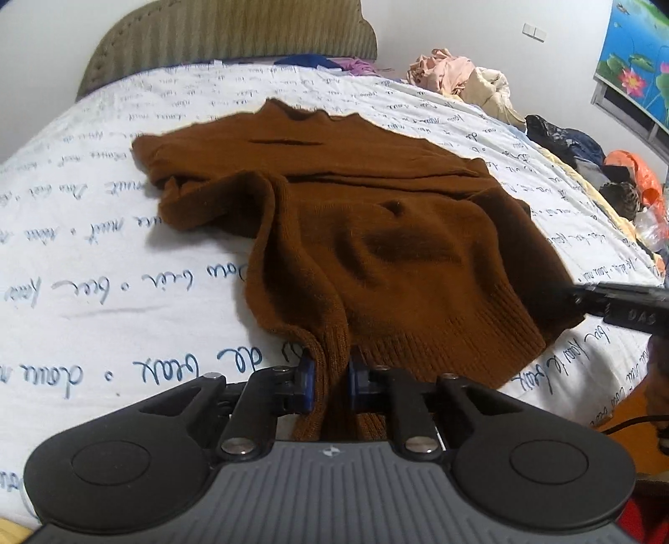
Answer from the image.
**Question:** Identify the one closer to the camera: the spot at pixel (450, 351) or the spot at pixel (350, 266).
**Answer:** the spot at pixel (450, 351)

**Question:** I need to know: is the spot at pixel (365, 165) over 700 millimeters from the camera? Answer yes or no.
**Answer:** no

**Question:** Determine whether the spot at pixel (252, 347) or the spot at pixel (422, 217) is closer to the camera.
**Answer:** the spot at pixel (252, 347)

